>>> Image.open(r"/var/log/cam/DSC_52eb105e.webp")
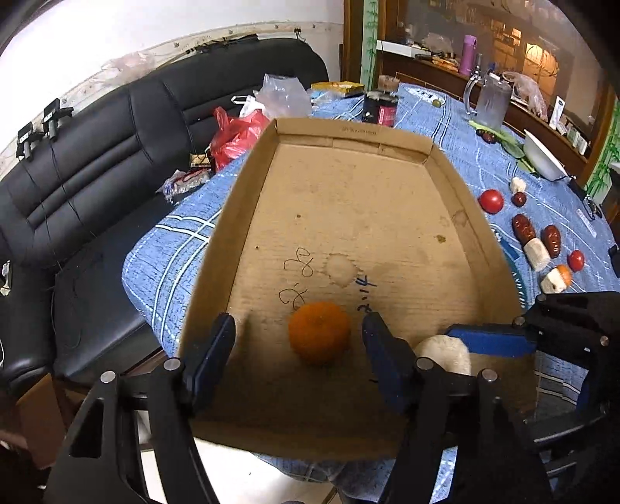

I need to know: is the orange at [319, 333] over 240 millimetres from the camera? no
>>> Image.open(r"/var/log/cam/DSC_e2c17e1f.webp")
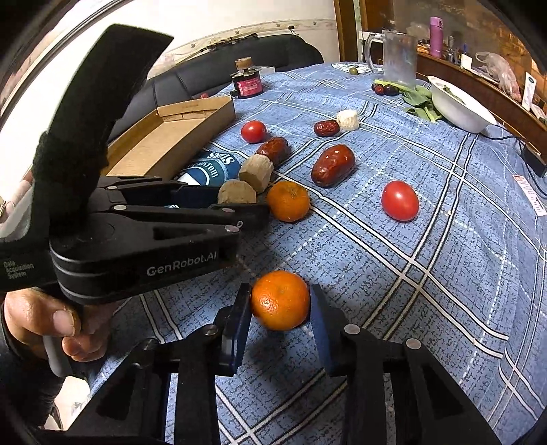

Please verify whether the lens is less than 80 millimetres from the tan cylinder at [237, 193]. no
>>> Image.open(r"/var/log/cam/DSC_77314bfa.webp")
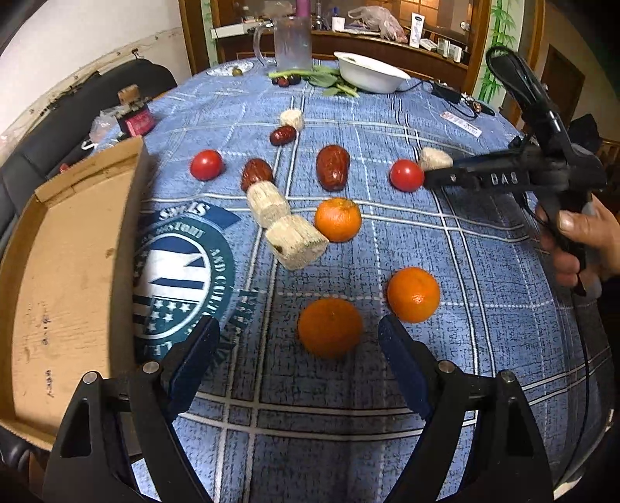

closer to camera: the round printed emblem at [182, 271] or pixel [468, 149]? round printed emblem at [182, 271]
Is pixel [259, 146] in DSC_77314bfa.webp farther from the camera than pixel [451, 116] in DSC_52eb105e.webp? no
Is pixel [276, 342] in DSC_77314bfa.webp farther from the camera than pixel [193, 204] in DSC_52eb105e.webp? no
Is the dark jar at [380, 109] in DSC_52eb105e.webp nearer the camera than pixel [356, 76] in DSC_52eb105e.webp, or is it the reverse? dark jar at [380, 109] in DSC_52eb105e.webp
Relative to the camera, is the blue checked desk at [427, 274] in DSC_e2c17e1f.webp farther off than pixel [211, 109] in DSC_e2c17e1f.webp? no
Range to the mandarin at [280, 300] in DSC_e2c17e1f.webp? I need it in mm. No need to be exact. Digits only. 104
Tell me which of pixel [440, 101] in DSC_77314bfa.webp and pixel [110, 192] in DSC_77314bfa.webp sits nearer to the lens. pixel [110, 192] in DSC_77314bfa.webp
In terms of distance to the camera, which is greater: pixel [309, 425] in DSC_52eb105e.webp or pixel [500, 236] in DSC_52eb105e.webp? pixel [500, 236] in DSC_52eb105e.webp
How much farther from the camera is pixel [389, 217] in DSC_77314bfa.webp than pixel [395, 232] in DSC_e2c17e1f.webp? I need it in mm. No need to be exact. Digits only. 37
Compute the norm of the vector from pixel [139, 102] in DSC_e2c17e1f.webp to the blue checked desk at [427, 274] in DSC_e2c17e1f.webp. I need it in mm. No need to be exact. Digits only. 1349
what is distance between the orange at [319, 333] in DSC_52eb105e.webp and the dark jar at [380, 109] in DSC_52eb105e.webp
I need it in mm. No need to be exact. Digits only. 352
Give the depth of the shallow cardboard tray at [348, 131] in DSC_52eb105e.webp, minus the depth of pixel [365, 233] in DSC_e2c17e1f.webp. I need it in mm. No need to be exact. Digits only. 104
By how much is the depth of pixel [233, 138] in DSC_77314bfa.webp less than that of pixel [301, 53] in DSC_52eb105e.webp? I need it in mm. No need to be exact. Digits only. 690
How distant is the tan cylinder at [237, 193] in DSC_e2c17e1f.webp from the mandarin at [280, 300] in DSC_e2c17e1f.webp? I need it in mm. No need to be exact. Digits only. 88
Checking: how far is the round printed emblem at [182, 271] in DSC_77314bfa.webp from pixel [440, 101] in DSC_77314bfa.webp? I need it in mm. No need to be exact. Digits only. 566
